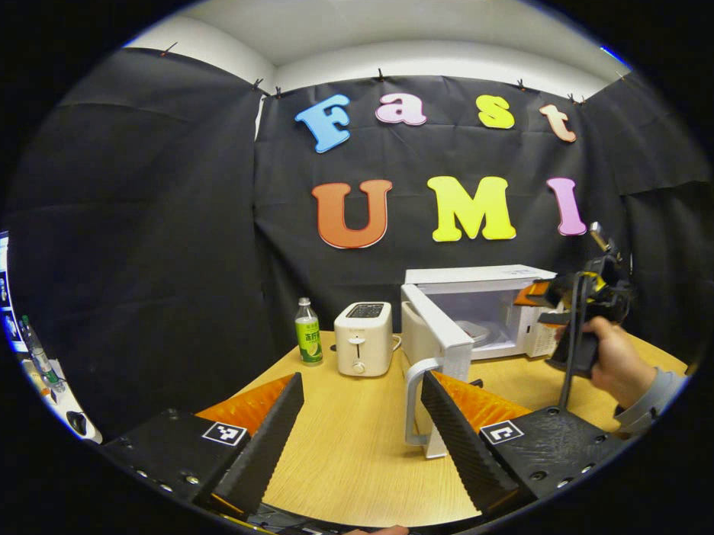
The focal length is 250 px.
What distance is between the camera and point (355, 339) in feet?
1.622

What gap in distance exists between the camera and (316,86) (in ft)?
2.792

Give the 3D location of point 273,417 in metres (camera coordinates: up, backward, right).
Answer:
(-0.077, -0.086, -0.039)

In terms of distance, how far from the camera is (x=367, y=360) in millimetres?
501

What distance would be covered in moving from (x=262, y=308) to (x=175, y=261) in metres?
0.428

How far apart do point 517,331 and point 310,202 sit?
85.0 cm

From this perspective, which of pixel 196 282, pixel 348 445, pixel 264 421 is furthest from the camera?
pixel 196 282

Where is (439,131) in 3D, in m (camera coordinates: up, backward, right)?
(0.626, -0.801, 0.327)

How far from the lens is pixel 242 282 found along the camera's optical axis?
2.892ft

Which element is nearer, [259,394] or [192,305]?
[259,394]

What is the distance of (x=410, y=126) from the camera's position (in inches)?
32.28

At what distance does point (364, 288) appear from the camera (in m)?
0.895

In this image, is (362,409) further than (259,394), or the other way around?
(362,409)

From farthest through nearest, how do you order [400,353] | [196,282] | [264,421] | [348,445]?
1. [196,282]
2. [400,353]
3. [348,445]
4. [264,421]

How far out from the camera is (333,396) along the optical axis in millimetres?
432

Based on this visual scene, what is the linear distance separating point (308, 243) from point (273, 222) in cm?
18.7

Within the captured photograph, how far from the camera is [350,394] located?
44.0 cm

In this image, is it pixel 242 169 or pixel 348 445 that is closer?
pixel 348 445

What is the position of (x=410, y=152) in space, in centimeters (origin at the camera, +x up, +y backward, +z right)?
(51.0, -83.3, 20.1)

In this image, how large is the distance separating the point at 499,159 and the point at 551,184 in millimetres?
257

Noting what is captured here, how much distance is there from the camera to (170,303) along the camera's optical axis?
24.87 inches

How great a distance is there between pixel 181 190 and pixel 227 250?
1.054ft

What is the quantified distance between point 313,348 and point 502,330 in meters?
0.500
